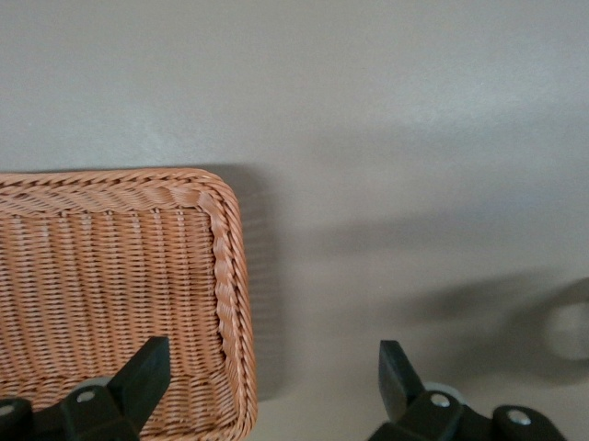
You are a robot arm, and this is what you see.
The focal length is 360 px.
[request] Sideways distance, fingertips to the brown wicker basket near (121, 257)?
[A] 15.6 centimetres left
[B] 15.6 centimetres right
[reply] [A] 15.6 centimetres left
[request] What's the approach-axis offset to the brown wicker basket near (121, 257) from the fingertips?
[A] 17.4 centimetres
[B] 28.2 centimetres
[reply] [A] 17.4 centimetres
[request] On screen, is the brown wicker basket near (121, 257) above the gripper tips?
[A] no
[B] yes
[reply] [B] yes
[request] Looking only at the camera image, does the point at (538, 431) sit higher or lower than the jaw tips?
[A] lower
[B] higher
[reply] [A] lower
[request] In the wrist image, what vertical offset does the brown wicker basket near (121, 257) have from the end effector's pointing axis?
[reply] 1.5 centimetres up
